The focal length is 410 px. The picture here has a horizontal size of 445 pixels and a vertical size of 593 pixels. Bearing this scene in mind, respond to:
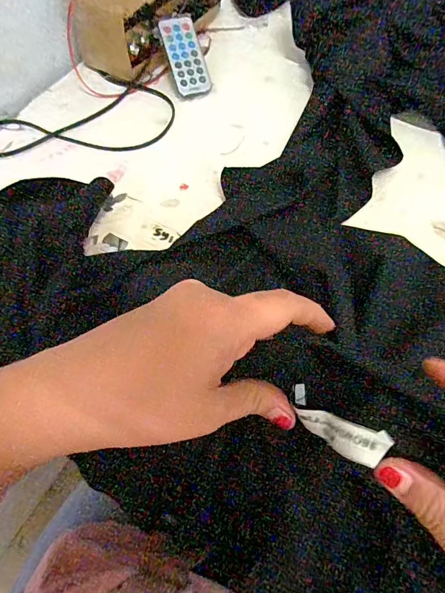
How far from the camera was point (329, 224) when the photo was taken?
37.9 centimetres

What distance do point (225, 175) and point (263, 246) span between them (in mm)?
75

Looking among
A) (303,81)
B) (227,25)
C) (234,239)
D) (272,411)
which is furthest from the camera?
(227,25)

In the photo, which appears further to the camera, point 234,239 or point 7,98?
point 7,98

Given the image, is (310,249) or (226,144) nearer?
(310,249)

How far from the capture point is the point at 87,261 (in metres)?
0.342

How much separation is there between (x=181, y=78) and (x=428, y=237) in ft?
1.004

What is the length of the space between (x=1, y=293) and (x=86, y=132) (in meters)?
0.201

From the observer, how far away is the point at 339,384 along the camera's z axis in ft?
1.172

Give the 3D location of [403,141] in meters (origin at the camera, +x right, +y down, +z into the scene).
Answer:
(0.180, -0.155, 0.411)

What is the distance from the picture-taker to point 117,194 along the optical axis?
0.397 meters

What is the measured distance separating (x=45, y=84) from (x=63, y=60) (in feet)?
0.113

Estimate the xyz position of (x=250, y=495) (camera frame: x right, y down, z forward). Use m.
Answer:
(0.021, 0.153, 0.316)

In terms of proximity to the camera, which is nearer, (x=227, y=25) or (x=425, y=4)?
(x=425, y=4)

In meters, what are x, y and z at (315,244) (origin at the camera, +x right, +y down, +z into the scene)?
(0.085, -0.048, 0.376)

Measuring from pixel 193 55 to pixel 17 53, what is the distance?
0.182 m

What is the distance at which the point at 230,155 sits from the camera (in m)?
0.421

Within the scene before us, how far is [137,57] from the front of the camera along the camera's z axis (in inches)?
17.73

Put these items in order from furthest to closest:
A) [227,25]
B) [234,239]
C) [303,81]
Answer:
1. [227,25]
2. [303,81]
3. [234,239]

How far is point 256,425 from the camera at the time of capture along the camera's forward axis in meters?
0.337

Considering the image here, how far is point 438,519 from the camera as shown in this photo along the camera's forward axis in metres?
0.170

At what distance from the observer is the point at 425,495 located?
0.578ft

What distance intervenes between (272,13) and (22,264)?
17.55 inches
